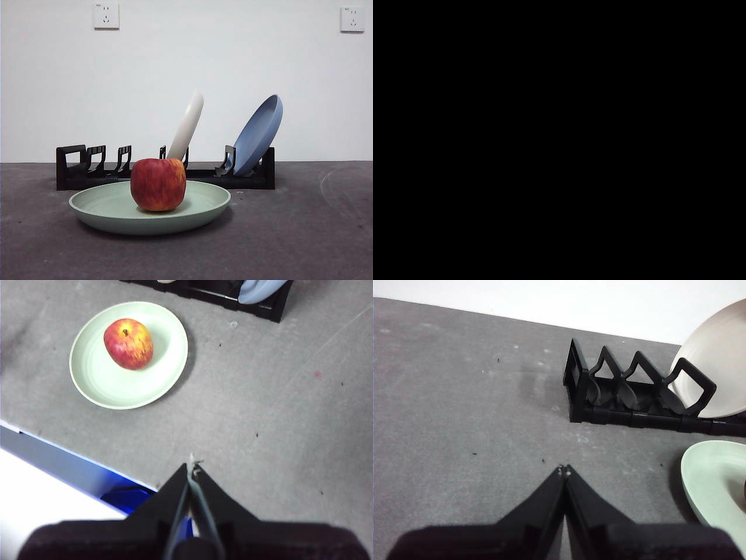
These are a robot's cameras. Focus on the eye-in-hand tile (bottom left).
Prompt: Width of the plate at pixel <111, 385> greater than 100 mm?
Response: yes

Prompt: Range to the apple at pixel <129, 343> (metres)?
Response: 0.383 m

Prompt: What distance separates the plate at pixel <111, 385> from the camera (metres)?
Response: 0.438 m

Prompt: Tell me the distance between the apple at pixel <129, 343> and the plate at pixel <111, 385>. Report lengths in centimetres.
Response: 8.8 cm

